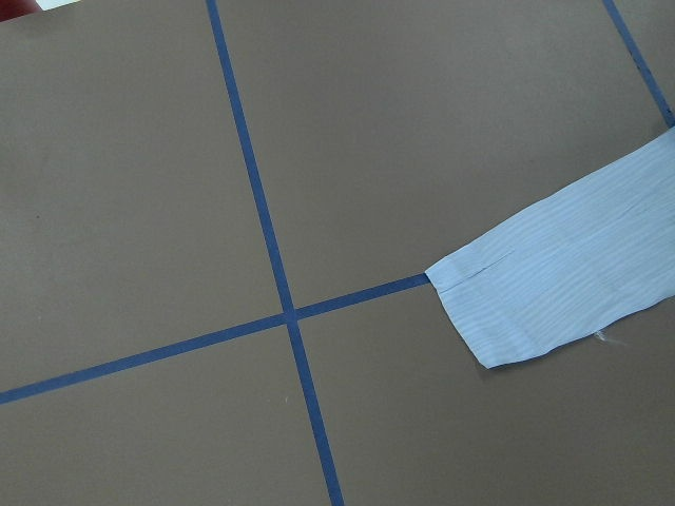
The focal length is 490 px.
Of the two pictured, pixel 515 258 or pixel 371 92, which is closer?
pixel 515 258

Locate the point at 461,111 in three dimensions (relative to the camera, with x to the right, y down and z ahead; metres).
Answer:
(0.121, -0.143, 0.483)

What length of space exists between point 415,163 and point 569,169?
14.5 centimetres

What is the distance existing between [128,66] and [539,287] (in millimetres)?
463

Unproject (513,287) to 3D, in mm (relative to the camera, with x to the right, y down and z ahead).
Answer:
(155, 28, 435)

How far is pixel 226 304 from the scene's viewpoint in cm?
44.2

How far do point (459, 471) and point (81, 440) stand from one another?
0.317m

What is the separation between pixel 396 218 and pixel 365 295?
78mm

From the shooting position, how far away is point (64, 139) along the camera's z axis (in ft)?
1.614

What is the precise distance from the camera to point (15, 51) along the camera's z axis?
522mm

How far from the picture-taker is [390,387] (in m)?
0.417

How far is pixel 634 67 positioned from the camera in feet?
1.603

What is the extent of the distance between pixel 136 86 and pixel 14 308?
0.807 feet

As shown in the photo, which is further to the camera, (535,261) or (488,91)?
(488,91)

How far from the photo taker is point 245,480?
0.403 m

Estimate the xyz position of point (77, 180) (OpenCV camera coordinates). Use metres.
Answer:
(-0.255, -0.074, 0.479)

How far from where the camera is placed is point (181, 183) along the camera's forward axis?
0.474 m

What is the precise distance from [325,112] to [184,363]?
273 mm

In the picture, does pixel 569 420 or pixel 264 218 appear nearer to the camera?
pixel 569 420

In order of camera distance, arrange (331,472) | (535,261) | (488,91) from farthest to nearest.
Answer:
(488,91), (535,261), (331,472)

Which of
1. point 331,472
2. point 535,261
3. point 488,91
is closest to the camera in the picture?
point 331,472

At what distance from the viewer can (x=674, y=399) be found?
406 mm

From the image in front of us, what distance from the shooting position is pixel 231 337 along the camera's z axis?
0.434 m
